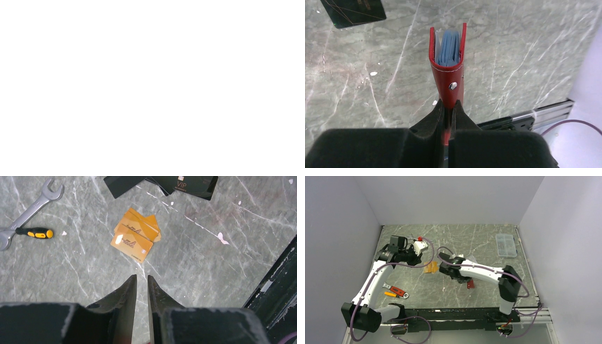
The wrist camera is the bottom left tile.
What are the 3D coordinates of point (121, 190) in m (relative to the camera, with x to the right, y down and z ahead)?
(-0.060, -0.157, 0.337)

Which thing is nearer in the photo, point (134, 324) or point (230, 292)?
point (230, 292)

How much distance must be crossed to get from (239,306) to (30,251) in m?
0.507

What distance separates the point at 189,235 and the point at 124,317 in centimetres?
29.0

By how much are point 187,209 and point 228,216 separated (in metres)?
0.090

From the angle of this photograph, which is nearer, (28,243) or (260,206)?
(260,206)

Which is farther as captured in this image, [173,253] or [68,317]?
[173,253]

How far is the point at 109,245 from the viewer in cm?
34.9

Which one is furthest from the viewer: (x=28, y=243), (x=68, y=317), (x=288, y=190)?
(x=28, y=243)

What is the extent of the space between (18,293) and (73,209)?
10.02 inches

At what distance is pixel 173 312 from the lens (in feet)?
0.109

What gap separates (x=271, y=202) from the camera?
0.314 m

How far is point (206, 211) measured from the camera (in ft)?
1.071

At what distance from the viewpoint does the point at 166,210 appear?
33.3cm

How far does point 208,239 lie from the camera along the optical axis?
12.99 inches

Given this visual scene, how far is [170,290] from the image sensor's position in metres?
0.344

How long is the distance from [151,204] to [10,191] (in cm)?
34.0

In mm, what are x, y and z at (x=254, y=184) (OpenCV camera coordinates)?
(223, -161, 315)

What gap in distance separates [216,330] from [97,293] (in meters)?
0.361

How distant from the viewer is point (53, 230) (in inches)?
14.09

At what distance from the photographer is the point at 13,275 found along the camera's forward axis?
0.374 meters

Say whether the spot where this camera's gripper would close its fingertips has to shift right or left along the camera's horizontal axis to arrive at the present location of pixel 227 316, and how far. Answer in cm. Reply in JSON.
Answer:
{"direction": "right", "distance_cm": 2.3}

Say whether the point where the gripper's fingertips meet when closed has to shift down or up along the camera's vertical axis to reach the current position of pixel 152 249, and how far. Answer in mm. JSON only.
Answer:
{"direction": "up", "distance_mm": 44}

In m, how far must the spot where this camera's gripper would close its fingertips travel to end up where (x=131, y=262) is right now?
0.201

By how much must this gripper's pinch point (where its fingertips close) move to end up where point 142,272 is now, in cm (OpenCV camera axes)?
(-0.6, 1.0, 19.7)

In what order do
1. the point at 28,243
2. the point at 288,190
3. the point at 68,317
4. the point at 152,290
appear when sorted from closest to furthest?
the point at 68,317, the point at 152,290, the point at 288,190, the point at 28,243

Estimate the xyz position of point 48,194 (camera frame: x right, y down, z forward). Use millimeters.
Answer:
(-231, -154, 347)
